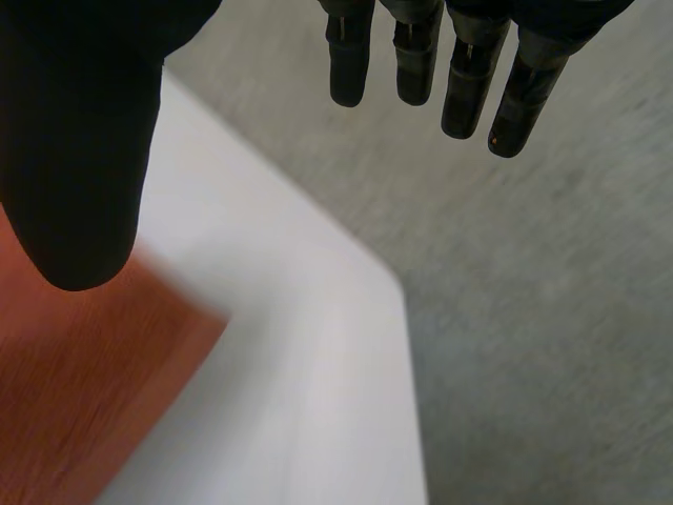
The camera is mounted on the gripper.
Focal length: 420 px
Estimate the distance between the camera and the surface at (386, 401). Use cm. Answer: 35.8
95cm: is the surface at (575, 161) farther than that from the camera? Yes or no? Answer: no
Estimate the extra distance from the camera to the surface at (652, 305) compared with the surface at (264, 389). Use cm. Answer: 35.9
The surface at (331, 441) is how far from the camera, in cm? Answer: 27.5
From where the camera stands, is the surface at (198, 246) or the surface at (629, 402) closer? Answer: surface at (198, 246)
